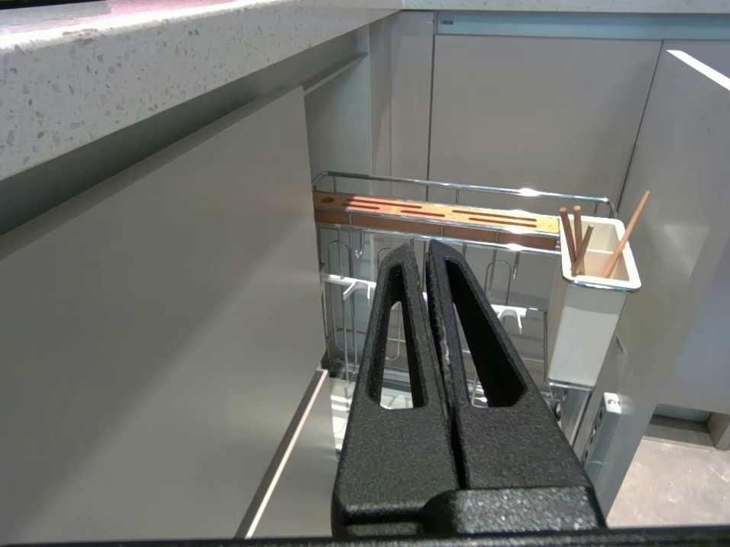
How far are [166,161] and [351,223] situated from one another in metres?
0.42

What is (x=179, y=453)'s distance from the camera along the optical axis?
336 mm

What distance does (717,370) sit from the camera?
0.90 m

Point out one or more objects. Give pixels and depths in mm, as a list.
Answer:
- rack (438, 224): 655 mm

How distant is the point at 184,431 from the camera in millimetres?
338

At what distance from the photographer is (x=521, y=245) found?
627mm

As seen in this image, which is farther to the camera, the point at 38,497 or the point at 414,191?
the point at 414,191

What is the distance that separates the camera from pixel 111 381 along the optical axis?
0.867ft

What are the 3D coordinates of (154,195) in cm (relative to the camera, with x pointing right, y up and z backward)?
(-11.4, 4.2, -27.2)

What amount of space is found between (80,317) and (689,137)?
566mm

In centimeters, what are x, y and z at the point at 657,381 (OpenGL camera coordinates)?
(31.6, -11.7, -51.9)

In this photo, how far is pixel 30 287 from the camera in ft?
0.69

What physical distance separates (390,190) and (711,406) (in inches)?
30.19

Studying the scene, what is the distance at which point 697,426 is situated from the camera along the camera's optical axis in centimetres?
99.7

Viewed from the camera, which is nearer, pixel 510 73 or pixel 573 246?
pixel 573 246

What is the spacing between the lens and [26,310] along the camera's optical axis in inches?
8.26

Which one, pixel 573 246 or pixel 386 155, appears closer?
pixel 573 246

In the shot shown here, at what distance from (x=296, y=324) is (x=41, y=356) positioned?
29.7 centimetres
